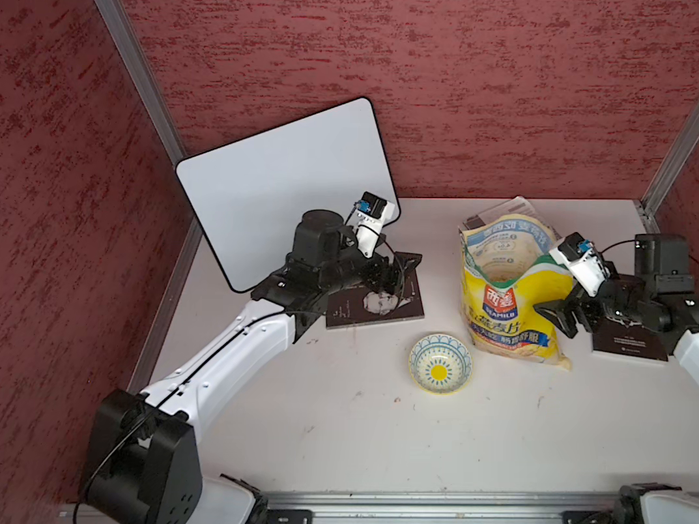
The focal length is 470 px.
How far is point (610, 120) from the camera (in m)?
1.080
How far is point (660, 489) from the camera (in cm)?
66.4
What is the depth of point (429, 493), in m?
0.802
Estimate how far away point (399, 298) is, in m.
1.028
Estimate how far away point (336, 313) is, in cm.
99.9
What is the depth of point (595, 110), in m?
1.061
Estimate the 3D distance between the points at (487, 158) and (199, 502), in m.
0.937
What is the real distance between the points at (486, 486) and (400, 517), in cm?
15.4
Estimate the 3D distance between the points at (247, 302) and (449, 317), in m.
0.533
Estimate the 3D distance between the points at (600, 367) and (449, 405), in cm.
31.8
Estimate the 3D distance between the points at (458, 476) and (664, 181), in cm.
88.6
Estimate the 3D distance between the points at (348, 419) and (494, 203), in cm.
65.4
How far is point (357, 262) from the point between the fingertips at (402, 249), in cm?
12.5
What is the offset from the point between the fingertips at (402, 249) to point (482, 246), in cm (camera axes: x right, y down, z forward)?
14.8, -0.5, 6.1
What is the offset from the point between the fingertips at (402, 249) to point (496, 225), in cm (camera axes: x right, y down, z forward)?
17.0, -4.3, 4.0
